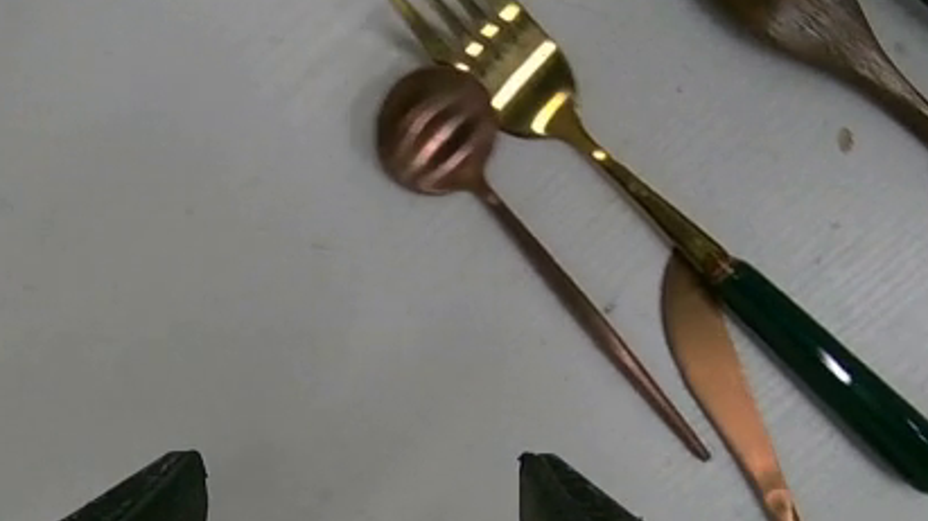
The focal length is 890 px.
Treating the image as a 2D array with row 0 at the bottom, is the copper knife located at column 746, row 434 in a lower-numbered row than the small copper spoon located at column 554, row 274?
yes
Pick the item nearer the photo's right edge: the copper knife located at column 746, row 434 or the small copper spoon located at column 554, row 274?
the copper knife
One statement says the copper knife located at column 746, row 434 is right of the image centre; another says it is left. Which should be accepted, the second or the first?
the first
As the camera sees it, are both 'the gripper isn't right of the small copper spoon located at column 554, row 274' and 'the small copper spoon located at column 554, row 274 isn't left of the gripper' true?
yes
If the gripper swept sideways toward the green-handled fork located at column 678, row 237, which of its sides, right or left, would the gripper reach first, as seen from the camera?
left
